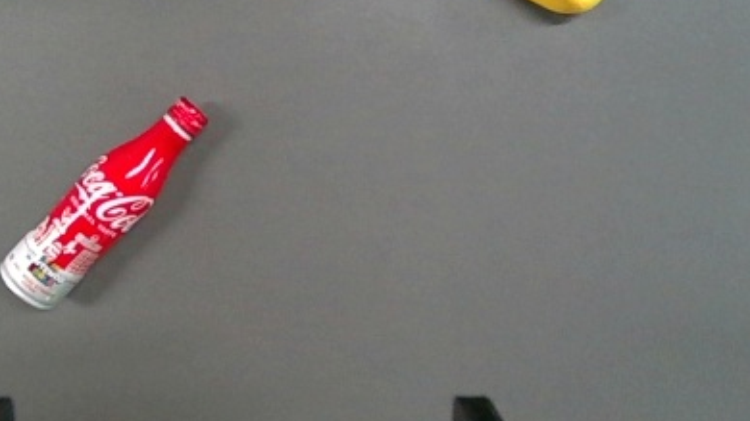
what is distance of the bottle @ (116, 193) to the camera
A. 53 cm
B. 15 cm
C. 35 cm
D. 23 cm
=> A
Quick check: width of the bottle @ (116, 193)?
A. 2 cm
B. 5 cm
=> B
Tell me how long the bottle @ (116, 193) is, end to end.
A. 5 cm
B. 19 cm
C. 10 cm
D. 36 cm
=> B
